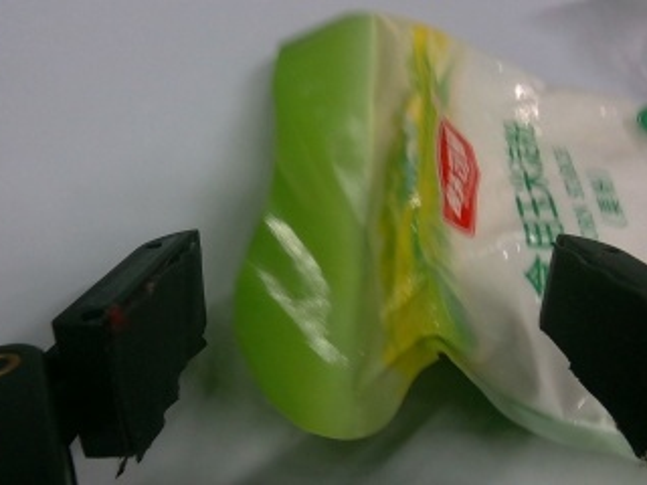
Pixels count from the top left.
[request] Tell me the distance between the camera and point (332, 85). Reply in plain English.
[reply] Seen from the camera, point (332, 85) lies at a depth of 0.129m.
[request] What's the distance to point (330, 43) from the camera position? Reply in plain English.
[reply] The image puts point (330, 43) at a depth of 0.144m.
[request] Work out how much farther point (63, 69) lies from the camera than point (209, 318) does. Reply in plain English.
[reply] Seen from the camera, point (63, 69) lies further off than point (209, 318) by about 0.031m.
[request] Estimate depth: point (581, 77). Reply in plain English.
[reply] Measured from the camera, point (581, 77) is 0.217m away.
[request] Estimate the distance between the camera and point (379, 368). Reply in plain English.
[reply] The camera sees point (379, 368) at a depth of 0.085m.
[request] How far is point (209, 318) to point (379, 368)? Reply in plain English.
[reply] The estimated distance from point (379, 368) to point (209, 318) is 0.047m.
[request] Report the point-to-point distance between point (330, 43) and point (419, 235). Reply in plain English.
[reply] The Euclidean distance from point (330, 43) to point (419, 235) measures 0.081m.
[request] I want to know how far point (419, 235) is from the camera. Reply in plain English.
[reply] Relative to the camera, point (419, 235) sits at a depth of 0.100m.
